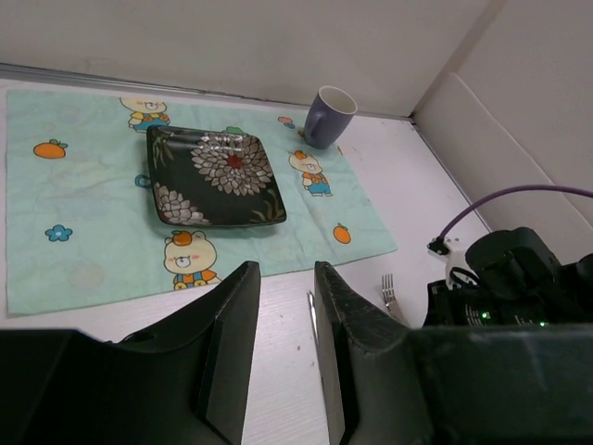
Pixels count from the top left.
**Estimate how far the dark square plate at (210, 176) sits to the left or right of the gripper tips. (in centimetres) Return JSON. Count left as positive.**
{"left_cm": 13.1}

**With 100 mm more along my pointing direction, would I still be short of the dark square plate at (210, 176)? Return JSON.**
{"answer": true}

